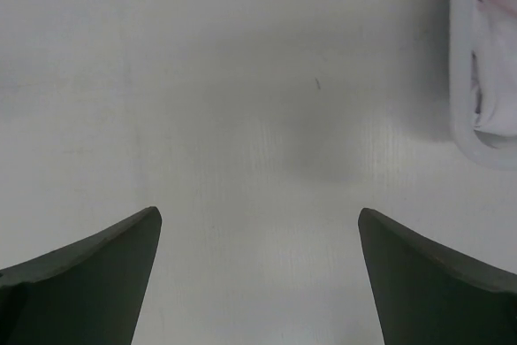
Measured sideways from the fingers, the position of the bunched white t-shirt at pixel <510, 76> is 17.4 centimetres right.
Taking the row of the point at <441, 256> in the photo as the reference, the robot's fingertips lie above it.
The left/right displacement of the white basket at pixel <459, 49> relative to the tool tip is 13.9 centimetres right.
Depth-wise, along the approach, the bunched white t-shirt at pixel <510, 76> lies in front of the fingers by 12.1 centimetres.
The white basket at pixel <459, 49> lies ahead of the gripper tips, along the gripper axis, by 13.5 centimetres.
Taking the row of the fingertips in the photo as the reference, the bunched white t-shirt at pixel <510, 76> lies above it.
